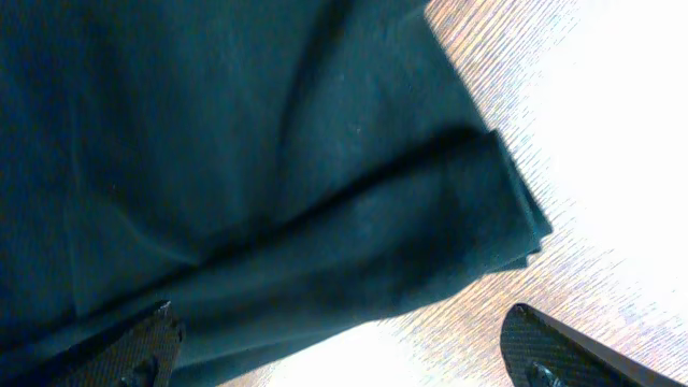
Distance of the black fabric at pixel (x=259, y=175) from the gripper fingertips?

It measures 107 mm.

